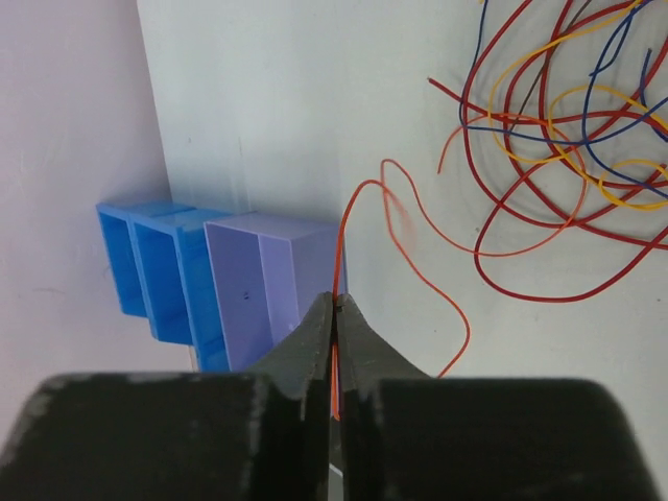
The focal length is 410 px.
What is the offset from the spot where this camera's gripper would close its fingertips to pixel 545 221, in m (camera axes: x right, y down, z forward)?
(0.149, -0.039, 0.141)

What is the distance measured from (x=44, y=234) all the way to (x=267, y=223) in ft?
1.407

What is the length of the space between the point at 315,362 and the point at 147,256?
58.2 centimetres

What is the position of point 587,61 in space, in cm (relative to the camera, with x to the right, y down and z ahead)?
(15.3, -11.8, 24.8)

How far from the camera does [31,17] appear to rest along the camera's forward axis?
58.2cm

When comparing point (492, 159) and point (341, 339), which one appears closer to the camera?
point (341, 339)

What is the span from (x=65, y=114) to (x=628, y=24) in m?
0.722

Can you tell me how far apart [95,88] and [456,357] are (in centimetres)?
67.8

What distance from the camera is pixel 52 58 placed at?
0.608 meters

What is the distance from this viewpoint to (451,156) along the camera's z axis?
12.93 inches

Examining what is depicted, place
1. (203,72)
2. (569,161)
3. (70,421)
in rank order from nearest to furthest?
1. (70,421)
2. (569,161)
3. (203,72)

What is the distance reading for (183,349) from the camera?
33.62 inches

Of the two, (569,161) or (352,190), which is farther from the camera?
(352,190)

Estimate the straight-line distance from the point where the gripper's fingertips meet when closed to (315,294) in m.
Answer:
0.277

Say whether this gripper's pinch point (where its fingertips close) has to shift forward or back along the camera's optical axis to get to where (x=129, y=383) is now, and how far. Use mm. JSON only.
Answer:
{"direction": "back", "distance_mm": 116}

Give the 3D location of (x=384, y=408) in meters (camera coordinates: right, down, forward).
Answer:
(0.004, 0.013, 0.033)

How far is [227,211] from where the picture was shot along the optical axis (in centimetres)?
60.0

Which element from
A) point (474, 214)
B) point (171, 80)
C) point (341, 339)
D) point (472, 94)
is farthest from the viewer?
point (171, 80)

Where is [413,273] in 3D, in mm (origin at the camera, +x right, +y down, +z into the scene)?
(71, 20, 387)

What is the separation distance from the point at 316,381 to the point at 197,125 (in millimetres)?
598

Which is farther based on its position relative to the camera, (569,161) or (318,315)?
(569,161)

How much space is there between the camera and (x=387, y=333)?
433mm

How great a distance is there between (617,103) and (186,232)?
0.433m

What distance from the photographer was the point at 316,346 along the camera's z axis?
0.303 ft

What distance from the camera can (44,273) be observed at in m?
0.653

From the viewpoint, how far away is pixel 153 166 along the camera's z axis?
74.1 centimetres

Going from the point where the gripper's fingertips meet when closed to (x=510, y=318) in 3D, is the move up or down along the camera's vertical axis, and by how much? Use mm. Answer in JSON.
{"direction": "down", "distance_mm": 36}
